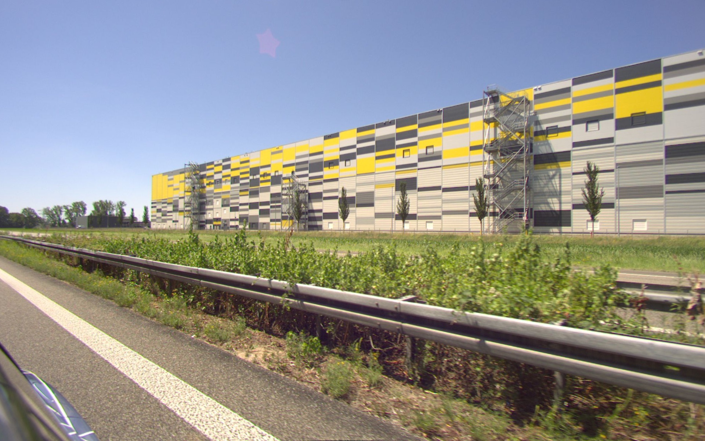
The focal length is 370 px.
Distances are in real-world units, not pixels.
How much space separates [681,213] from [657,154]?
377 inches

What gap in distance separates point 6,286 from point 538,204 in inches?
2985

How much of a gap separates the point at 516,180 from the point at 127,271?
74.4 meters

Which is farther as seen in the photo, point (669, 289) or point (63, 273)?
point (63, 273)

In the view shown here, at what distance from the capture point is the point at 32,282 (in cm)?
950

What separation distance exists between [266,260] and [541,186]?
7344cm

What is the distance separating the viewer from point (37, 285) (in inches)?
354

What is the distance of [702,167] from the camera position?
55.1 metres

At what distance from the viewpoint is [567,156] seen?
219 ft

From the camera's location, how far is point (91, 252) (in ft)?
34.7

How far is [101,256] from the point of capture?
1006cm

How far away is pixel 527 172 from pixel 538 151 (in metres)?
4.29

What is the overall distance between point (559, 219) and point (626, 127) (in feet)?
59.3

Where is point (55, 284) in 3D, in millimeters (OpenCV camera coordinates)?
(-7251, 1577, 9125)

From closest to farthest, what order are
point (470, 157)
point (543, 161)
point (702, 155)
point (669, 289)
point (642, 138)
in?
point (669, 289)
point (702, 155)
point (642, 138)
point (543, 161)
point (470, 157)

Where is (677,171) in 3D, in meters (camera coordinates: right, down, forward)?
(51.39, -7.18, 56.97)

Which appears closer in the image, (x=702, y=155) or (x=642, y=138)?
(x=702, y=155)

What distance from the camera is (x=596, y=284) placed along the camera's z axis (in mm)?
3196

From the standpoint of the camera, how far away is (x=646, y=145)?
5956 centimetres

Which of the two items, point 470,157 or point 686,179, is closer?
point 686,179

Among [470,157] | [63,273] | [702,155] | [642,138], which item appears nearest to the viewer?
[63,273]

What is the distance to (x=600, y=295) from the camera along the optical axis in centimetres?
316

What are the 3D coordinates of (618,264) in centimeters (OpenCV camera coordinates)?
(1487, 240, 2008)
